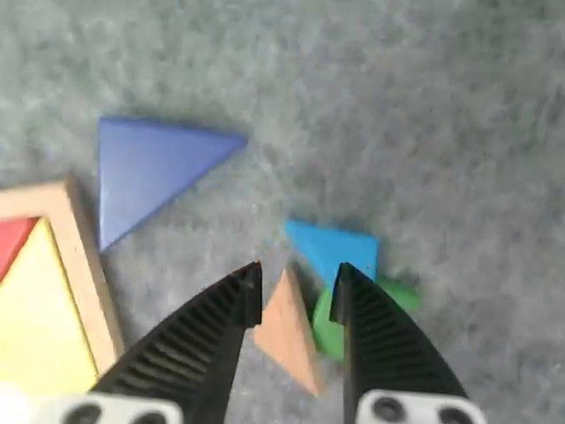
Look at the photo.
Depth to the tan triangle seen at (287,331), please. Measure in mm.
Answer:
150mm
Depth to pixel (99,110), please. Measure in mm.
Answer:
137mm
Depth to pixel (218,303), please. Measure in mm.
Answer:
104mm
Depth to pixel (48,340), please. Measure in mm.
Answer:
152mm
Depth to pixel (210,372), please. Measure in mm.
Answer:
83mm
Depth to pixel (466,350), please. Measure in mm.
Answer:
165mm
